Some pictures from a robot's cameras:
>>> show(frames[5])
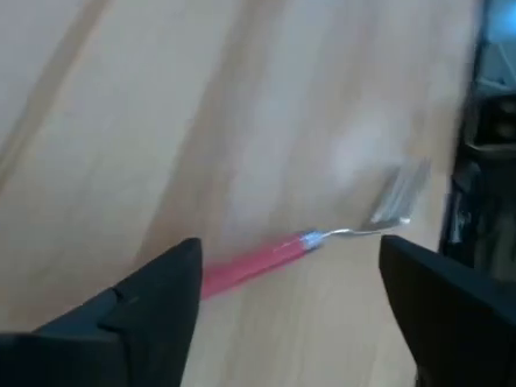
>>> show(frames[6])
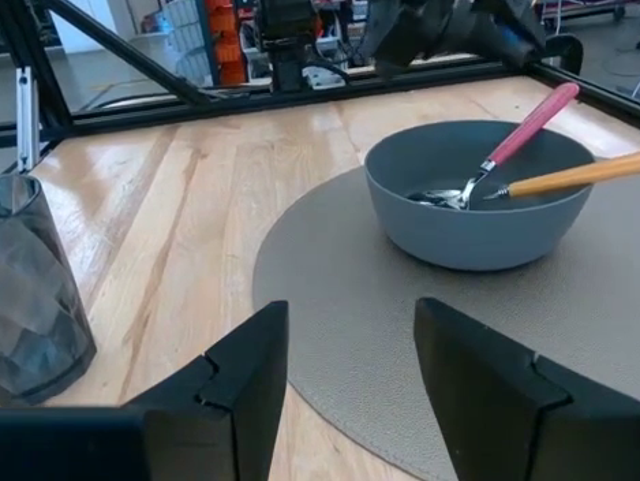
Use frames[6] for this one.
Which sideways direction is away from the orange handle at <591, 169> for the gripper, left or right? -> Left.
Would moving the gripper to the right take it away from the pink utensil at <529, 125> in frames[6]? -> Nope.
